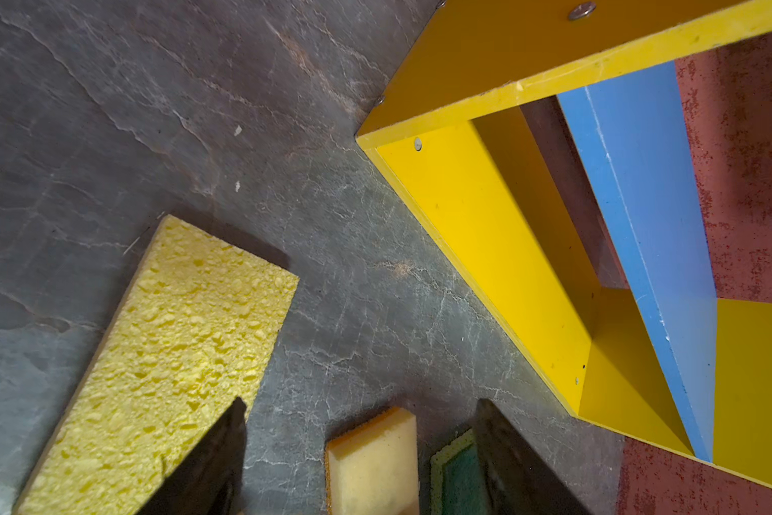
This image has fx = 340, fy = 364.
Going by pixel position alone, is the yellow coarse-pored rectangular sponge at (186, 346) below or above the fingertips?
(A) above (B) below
(A)

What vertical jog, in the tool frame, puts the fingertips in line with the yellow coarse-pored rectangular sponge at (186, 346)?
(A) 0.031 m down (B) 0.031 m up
(A)

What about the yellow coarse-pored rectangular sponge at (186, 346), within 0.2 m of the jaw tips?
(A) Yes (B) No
(A)

